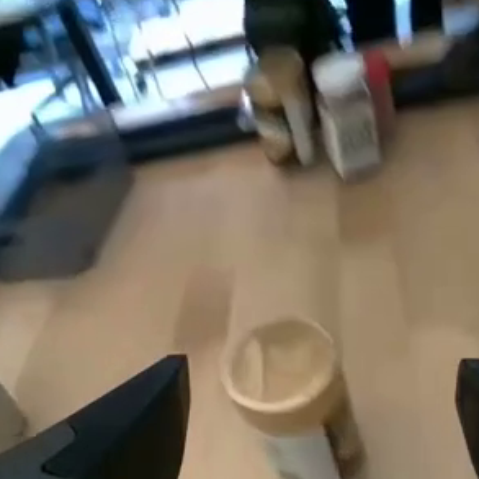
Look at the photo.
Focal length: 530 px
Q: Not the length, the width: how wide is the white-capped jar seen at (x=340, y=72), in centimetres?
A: 4.7 cm.
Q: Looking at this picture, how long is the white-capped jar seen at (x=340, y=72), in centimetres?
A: 11.3 cm.
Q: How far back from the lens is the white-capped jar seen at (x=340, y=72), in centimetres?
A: 46.2 cm.
